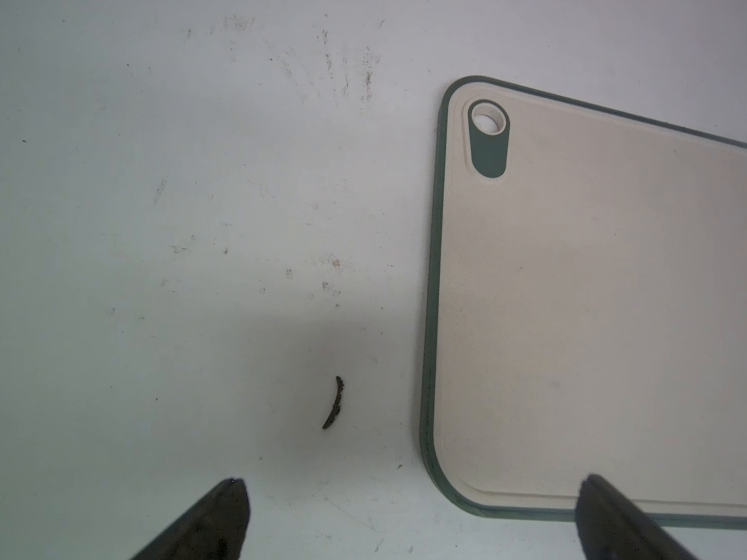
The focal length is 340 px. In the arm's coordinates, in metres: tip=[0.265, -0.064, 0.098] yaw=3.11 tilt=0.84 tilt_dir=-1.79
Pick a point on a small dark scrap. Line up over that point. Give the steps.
Small dark scrap: at (335, 408)
Spot straight below the gripper: (381, 465)
Offset right in the picture ~ -0.025 m
Offset up in the picture ~ 0.026 m
Picture right, in the arm's axes = (cos(yaw), sin(yaw)) = (cos(3.11), sin(3.11)) = (-1.000, 0.032)
Picture up, in the arm's axes = (-sin(yaw), cos(yaw)) = (-0.032, -1.000)
Move = offset right * picture right + offset up * picture up = -0.025 * (-1.000, 0.032) + 0.026 * (-0.032, -1.000) = (0.024, -0.027) m
New position = tip + move = (0.265, -0.064) + (0.024, -0.027) = (0.289, -0.091) m
Distance to move = sqrt(0.024**2 + (-0.027)**2) = 0.036 m
Lined up before moving (within 0.02 m)? 0.036 >= 0.02, so no
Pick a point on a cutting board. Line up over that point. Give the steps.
Cutting board: at (669, 319)
Spot straight below the gripper: (381, 465)
Offset right in the picture ~ 0.195 m
Offset up in the picture ~ 0.083 m
Picture right, in the arm's axes = (cos(yaw), sin(yaw)) = (cos(3.11), sin(3.11)) = (-1.000, 0.032)
Picture up, in the arm's axes = (-sin(yaw), cos(yaw)) = (-0.032, -1.000)
Move = offset right * picture right + offset up * picture up = 0.195 * (-1.000, 0.032) + 0.083 * (-0.032, -1.000) = (-0.198, -0.077) m
New position = tip + move = (0.265, -0.064) + (-0.198, -0.077) = (0.067, -0.141) m
Distance to move = sqrt((-0.198)**2 + (-0.077)**2) = 0.212 m
Lined up before moving (within 0.02 m)? 0.212 >= 0.02, so no
